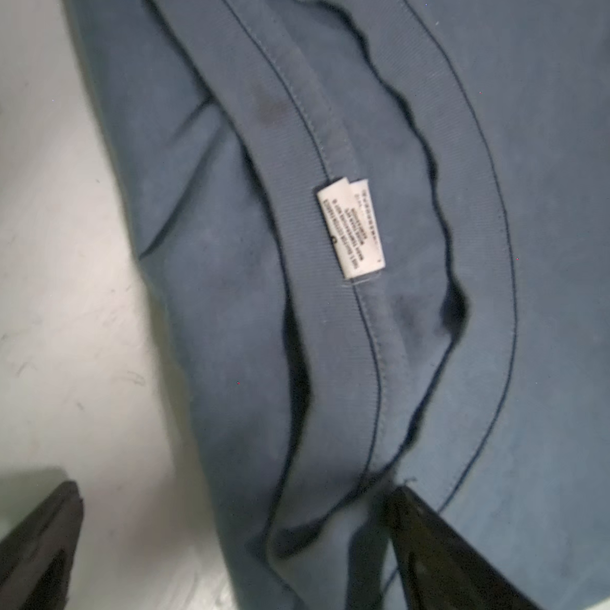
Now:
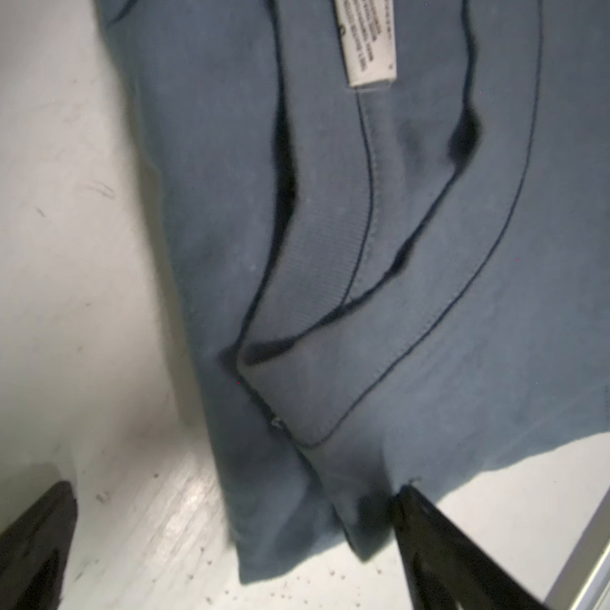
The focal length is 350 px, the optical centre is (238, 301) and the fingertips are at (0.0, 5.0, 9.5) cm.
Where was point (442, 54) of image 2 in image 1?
[422, 239]
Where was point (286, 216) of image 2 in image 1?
[302, 408]
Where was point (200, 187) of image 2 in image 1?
[223, 388]
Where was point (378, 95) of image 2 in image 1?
[372, 283]
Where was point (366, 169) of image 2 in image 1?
[370, 353]
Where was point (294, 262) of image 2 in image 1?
[313, 449]
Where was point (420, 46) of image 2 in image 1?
[402, 236]
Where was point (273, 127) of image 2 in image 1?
[283, 325]
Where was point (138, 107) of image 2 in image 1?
[167, 326]
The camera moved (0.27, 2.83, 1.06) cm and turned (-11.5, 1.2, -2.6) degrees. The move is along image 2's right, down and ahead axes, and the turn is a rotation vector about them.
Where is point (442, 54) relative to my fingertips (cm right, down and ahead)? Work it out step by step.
Same point in image 1: (422, 239)
Lens distortion: small, but non-square pixels can throw off triangulation
Depth ≈ 9.6 cm
Right of the camera ≈ 5.6 cm
Down from the camera ≈ -6.4 cm
Offset = (right, down, depth) − fingertips = (5.6, -6.4, 9.6) − (0.0, 5.0, 9.5) = (5.6, -11.4, 0.1) cm
Between the fingers? no
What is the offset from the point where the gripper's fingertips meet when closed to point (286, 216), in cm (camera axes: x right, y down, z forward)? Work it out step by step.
Same point in image 1: (302, 408)
Lens distortion: small, but non-square pixels can throw off triangulation
Depth ≈ 9.1 cm
Right of the camera = (x − centre x) × depth / focal length = (286 − 238) × 9.1 / 350 = 1.2 cm
Down from the camera = (y − centre y) × depth / focal length = (216 − 301) × 9.1 / 350 = -2.2 cm
Offset = (right, down, depth) − fingertips = (1.2, -2.2, 9.1) − (0.0, 5.0, 9.5) = (1.2, -7.2, -0.4) cm
Between the fingers? no
